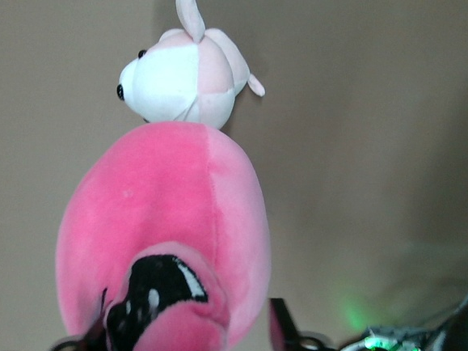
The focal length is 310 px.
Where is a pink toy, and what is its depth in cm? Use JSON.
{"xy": [163, 251], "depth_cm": 12.7}
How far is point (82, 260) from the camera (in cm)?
15.0
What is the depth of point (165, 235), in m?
0.144
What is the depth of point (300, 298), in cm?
64.4
